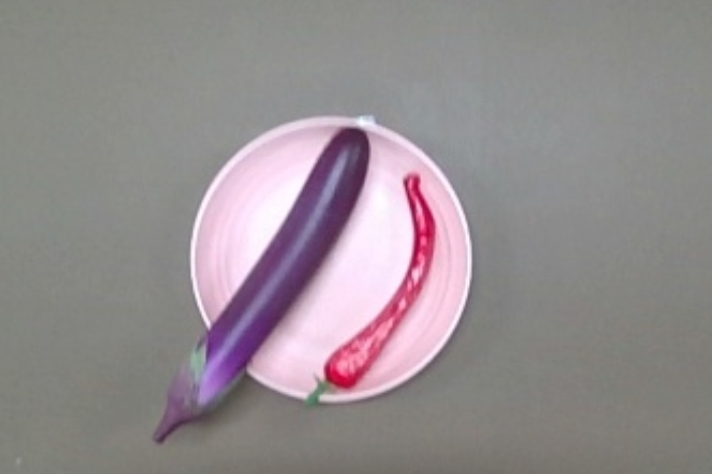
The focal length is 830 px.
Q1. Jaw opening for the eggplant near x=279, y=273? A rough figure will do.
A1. 36 mm

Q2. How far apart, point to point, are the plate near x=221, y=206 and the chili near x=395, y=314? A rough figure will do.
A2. 144 mm

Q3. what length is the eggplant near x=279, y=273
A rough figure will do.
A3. 239 mm

